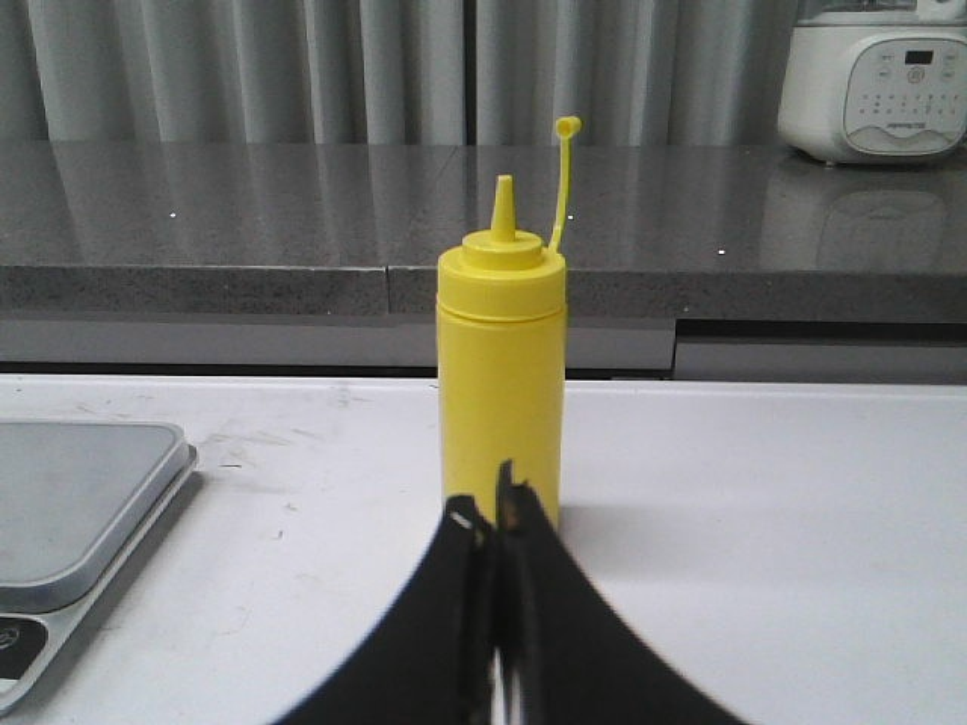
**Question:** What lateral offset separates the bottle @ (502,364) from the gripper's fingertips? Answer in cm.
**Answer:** right 0.6 centimeters

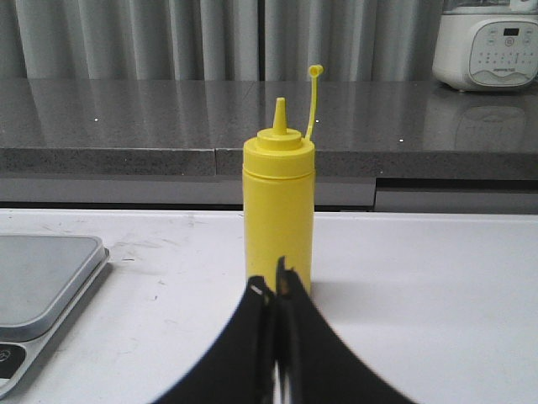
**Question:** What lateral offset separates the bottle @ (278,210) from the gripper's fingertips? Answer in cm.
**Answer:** right 0.5 centimeters

